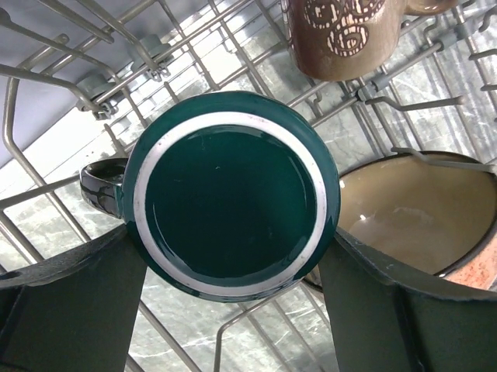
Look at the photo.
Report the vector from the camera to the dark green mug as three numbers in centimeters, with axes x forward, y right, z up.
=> (11.8, -0.5, -0.3)
